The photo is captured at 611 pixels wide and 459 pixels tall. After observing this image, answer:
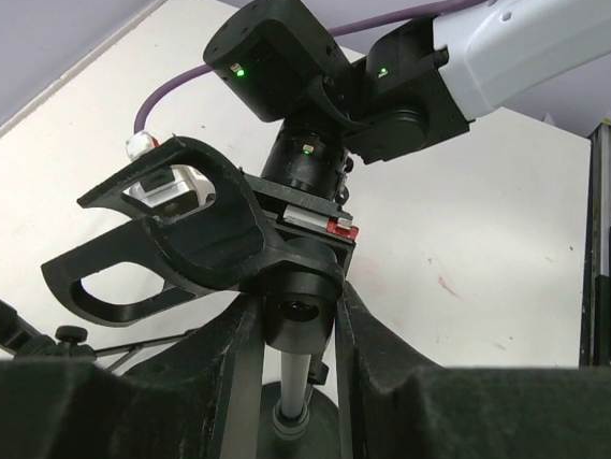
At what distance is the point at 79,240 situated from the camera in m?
0.449

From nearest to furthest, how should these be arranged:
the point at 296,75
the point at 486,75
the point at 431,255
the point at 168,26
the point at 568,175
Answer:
1. the point at 486,75
2. the point at 296,75
3. the point at 431,255
4. the point at 568,175
5. the point at 168,26

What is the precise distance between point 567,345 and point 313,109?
0.382m

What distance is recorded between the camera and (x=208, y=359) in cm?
8.1

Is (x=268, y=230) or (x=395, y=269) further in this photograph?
(x=395, y=269)

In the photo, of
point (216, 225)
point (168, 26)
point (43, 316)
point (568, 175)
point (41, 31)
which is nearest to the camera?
point (216, 225)

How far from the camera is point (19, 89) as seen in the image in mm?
539

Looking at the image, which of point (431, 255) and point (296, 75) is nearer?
point (296, 75)

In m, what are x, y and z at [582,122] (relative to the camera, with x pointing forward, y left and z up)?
(0.661, -0.448, 0.174)

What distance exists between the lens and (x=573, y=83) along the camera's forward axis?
621 mm

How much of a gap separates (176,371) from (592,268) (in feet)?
1.856

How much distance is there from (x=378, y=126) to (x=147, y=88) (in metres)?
0.424

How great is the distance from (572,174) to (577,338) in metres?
0.253

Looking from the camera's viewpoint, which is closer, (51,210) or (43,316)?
(43,316)

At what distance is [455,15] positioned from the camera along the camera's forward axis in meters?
0.253

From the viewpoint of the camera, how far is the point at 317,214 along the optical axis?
267 millimetres

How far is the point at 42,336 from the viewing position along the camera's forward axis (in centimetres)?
24.4

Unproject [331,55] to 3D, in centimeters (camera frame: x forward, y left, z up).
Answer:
(27.6, -1.7, 11.4)

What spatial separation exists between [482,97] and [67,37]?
56.6cm

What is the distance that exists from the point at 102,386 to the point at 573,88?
0.765 metres

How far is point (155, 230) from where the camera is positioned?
0.089 m

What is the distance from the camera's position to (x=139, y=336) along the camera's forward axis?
0.400m

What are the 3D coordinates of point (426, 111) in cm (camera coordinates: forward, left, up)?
(26.6, -7.7, 7.5)
